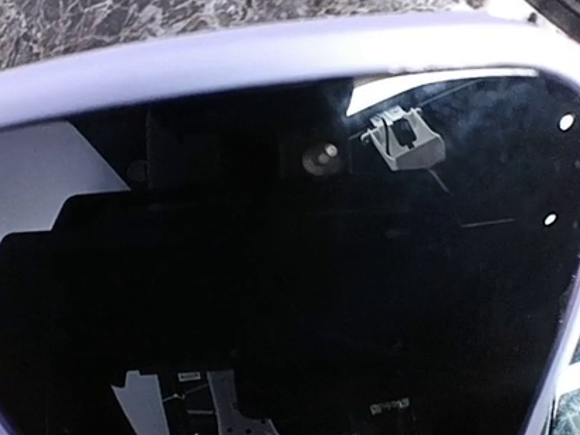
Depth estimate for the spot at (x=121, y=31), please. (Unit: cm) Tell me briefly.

Depth: 10.1 centimeters.

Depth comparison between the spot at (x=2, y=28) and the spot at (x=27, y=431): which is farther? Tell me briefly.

the spot at (x=2, y=28)

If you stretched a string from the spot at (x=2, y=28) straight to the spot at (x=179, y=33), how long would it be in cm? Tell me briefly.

Around 5.5 centimeters, point to point.

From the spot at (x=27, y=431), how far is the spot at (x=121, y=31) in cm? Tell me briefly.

approx 8.5 centimeters

